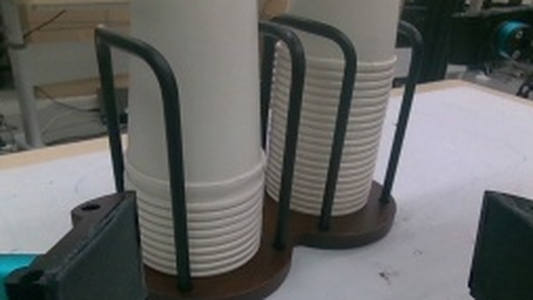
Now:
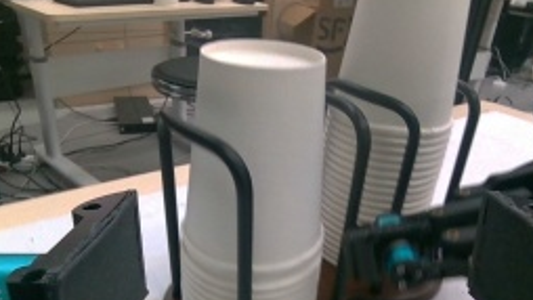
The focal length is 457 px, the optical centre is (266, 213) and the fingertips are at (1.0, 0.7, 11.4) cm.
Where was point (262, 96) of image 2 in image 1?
[191, 6]
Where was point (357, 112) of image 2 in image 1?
[294, 37]
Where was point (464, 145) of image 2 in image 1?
[410, 84]
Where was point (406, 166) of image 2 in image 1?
[344, 99]
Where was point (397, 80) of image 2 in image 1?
[337, 15]
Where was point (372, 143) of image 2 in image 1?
[307, 68]
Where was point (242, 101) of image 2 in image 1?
[171, 11]
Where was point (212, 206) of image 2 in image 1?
[145, 121]
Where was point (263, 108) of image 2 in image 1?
[193, 19]
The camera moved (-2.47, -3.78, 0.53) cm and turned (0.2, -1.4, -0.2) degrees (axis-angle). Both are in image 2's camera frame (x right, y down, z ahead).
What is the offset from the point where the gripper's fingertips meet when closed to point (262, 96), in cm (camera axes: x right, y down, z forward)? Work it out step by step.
In image 1: (191, 6)
Lens distortion: small
Corrected for the turn = (191, 6) rotated by (-0.2, 1.4, 0.2) degrees = (203, 8)
Disparity in y = 8 - 96 = -88 px
Pixels from centre = 8 - 213 = -205 px
Depth = (focal length * move down - pixels from centre * move ahead) / disparity = (457 * (-3.78) - (-205) * 0.53) / (-88) = (-1727.46 - (-108.65)) / (-88) = -1618.81 / (-88) = 18.4 cm
Right of the camera = (x - centre x) * depth / focal length = (262 - 266) * 18.4 / 457 = -0.2 cm
Down from the camera = (y - centre y) * depth / focal length = (96 - 213) * 18.4 / 457 = -4.7 cm
Offset = (right, down, depth) - fingertips = (-0.2, -4.7, 18.4) - (1.0, 0.7, 11.4) = (-1.2, -5.4, 7.0) cm
Between the fingers? no
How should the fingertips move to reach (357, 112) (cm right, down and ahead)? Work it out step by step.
In image 1: (294, 37)
Lens distortion: small
Corrected for the turn = (294, 37) rotated by (-0.2, 1.4, 0.2) degrees = (306, 39)
Disparity in y = 39 - 112 = -73 px
Pixels from centre = 39 - 213 = -174 px
Depth = (focal length * move down - pixels from centre * move ahead) / disparity = (457 * (-3.78) - (-174) * 0.53) / (-73) = (-1727.46 - (-92.22)) / (-73) = -1635.24 / (-73) = 22.4 cm
Right of the camera = (x - centre x) * depth / focal length = (357 - 266) * 22.4 / 457 = 4.5 cm
Down from the camera = (y - centre y) * depth / focal length = (112 - 213) * 22.4 / 457 = -5.0 cm
Offset = (right, down, depth) - fingertips = (4.5, -5.0, 22.4) - (1.0, 0.7, 11.4) = (3.5, -5.7, 11.0) cm
Between the fingers? no
